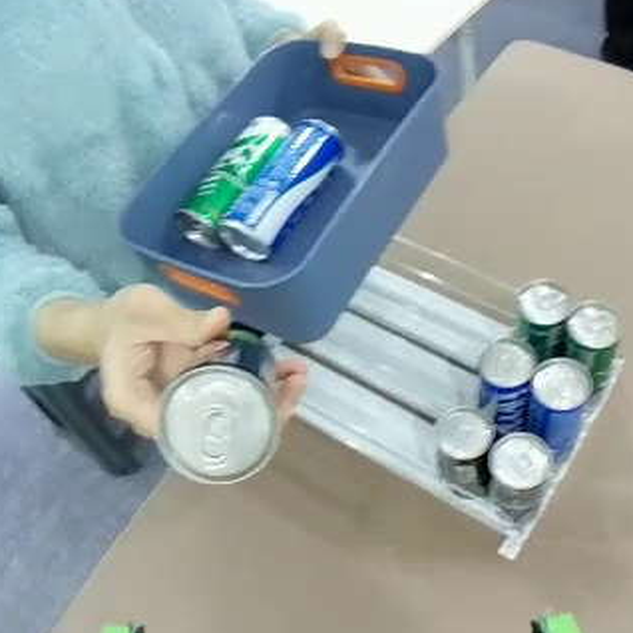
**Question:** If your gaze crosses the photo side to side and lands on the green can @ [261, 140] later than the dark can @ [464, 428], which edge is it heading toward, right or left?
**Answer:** Left.

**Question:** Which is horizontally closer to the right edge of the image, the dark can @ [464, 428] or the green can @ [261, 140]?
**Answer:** The dark can.

